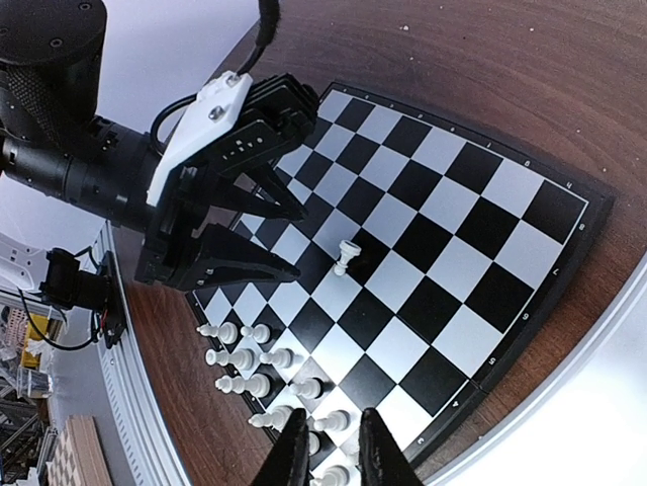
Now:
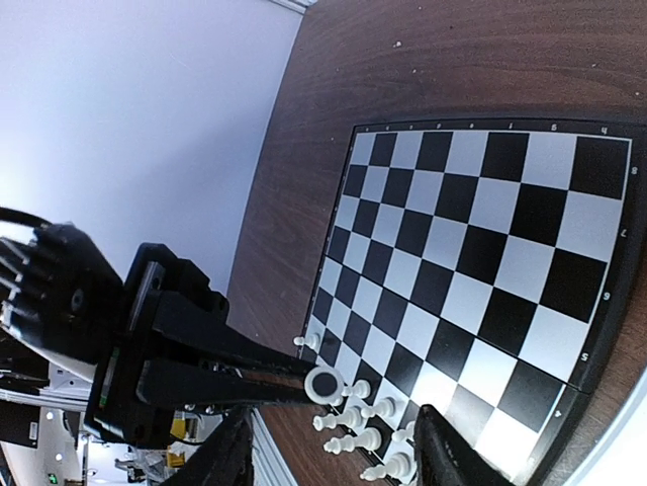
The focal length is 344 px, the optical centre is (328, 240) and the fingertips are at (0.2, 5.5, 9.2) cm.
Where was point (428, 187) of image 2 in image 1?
[389, 165]
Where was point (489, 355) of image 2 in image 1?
[403, 335]
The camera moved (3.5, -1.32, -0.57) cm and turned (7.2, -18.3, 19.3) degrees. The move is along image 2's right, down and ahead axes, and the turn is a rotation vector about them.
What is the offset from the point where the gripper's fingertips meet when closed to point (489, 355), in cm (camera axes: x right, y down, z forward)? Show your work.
Match in image 1: (403, 335)
Lens distortion: too large to triangulate
Depth by eye ≈ 17.8 cm
Right of the camera ≈ 9.4 cm
Down from the camera ≈ 6.8 cm
Offset = (right, down, depth) - fingertips = (9.4, 6.8, 17.8) - (0.2, 5.5, 9.2) = (9.2, 1.3, 8.6) cm
Is that point where the fingertips would close? no
